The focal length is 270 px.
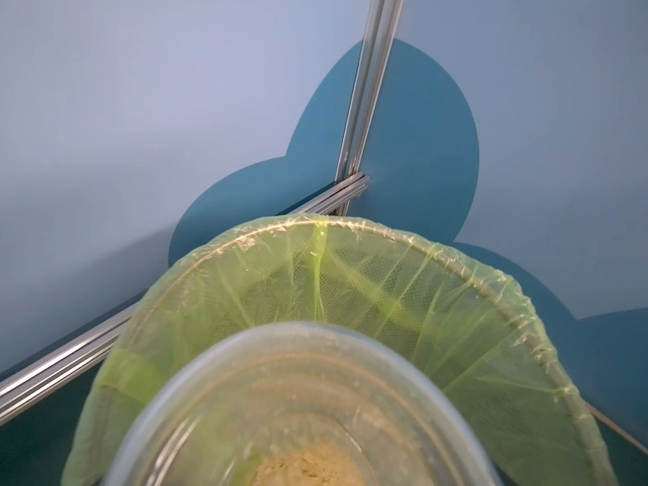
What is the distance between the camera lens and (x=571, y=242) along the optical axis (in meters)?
0.435

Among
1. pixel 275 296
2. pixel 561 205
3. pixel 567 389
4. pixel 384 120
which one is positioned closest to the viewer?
pixel 567 389

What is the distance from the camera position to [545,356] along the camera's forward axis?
177mm

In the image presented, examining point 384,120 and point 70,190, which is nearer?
point 70,190

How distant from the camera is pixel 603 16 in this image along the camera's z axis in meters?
0.322

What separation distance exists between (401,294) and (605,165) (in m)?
0.335

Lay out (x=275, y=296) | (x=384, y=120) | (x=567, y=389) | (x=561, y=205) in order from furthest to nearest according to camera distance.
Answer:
(x=384, y=120) > (x=561, y=205) > (x=275, y=296) > (x=567, y=389)

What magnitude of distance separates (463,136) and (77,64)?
0.471 metres

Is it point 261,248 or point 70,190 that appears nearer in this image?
point 261,248

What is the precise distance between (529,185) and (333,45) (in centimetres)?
33.2

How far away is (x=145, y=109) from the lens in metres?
0.253

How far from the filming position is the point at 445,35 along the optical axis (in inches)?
15.72

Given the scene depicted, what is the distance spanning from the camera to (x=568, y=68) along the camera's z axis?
35.3 cm

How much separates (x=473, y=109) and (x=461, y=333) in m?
0.336

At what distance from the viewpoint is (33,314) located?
26.6 cm

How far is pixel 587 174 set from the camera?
0.390 meters

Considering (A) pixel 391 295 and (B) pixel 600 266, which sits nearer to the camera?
(A) pixel 391 295

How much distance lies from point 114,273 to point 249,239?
25.3cm

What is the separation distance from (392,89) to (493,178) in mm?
205

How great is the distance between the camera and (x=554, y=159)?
0.403 m

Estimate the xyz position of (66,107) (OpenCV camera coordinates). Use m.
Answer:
(-0.211, -0.104, 0.208)

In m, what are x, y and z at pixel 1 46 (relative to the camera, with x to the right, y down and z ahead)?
(-0.216, -0.124, 0.169)

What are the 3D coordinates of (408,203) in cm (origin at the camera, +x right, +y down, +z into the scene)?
(16.4, -7.1, 56.9)
